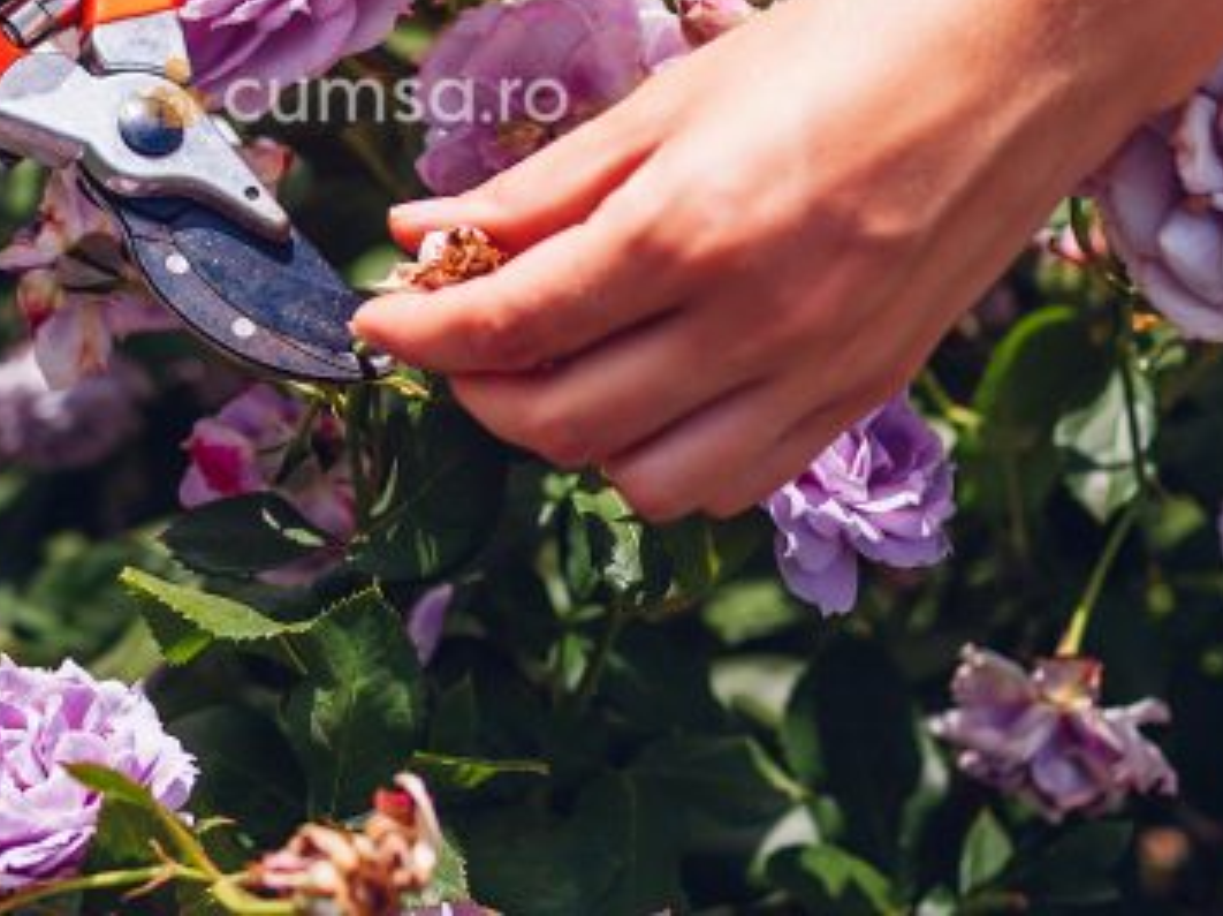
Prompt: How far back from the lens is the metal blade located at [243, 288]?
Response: 727 mm

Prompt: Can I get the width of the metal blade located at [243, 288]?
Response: 29 mm

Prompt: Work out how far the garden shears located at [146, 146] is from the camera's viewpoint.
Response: 732 mm

